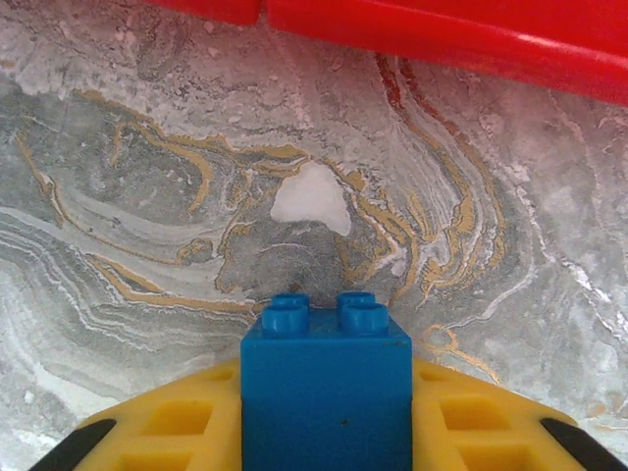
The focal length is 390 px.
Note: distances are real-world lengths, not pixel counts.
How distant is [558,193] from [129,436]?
4.54 inches

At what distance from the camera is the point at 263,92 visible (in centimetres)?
10.3

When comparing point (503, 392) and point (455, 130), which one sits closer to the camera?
point (503, 392)

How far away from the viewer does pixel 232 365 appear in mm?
86

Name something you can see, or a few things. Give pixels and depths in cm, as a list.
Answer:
- blue lego [326,392]: 7.0 cm

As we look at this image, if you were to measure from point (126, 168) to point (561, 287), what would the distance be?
0.122m

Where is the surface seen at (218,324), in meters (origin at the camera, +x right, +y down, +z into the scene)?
(-0.026, 0.023, 0.101)

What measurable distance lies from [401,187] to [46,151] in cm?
9.4

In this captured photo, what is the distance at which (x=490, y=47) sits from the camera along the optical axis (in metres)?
0.074

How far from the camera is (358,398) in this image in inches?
2.74

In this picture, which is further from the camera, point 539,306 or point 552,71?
point 539,306

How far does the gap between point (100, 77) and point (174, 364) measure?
3.08 inches

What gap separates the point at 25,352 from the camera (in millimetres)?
98

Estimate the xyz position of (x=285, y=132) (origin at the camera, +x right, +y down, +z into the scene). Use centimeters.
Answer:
(-0.9, -2.8, 10.3)

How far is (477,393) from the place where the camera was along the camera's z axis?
6.9 cm

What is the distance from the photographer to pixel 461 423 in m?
0.061

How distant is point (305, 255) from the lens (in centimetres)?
10.2
